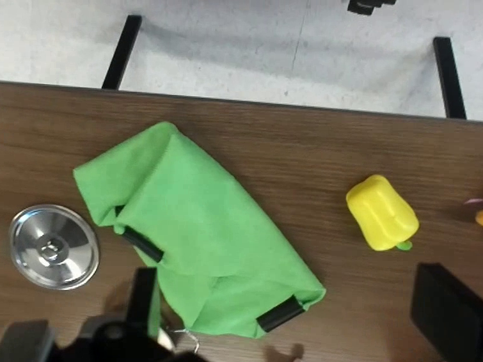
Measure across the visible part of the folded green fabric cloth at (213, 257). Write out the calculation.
Physical span ≈ 23.8 cm
Edge pixels: (117, 145), (274, 328)
Apparent span = √((274 − 117)² + (328 − 145)²) = 241 px
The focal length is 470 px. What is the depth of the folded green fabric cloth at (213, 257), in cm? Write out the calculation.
Depth = focal length × physical span ÷ apparent span = 470 × 23.8 ÷ 241 = 46.4 cm
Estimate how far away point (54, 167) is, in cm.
45.2
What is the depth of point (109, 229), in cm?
46.8
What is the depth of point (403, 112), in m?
1.080
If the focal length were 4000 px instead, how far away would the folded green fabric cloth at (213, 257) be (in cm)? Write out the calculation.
Depth = focal length × physical span ÷ apparent span = 4000 × 23.8 ÷ 241 = 395.0 cm
